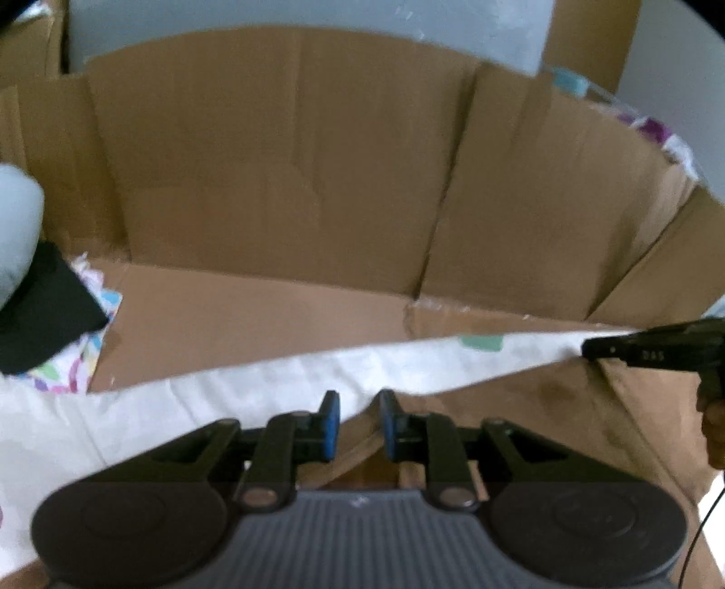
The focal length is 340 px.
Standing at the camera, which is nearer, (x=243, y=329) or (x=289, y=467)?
(x=289, y=467)

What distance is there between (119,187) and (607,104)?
664 mm

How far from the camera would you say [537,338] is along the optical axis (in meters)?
0.248

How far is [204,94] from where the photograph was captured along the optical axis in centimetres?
19.3

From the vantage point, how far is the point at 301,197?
26.4 centimetres

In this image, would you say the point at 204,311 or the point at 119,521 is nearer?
the point at 119,521

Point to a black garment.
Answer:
[41, 312]

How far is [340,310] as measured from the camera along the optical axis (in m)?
0.273

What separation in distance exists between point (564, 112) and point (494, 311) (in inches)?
7.77

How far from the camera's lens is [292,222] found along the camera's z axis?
0.283 m

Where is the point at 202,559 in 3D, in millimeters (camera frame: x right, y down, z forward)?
(-25, 39, 36)

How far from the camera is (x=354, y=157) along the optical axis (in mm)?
237

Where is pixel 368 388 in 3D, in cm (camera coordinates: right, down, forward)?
(0.5, 4.8, 19.9)

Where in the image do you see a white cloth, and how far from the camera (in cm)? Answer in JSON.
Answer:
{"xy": [271, 384], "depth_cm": 19.2}

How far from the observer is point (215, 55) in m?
0.170

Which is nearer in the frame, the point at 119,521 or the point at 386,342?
the point at 119,521

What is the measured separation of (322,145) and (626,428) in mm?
339

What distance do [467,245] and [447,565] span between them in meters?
0.281

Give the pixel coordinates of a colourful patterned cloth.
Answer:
(68, 375)

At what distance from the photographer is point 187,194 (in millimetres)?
260
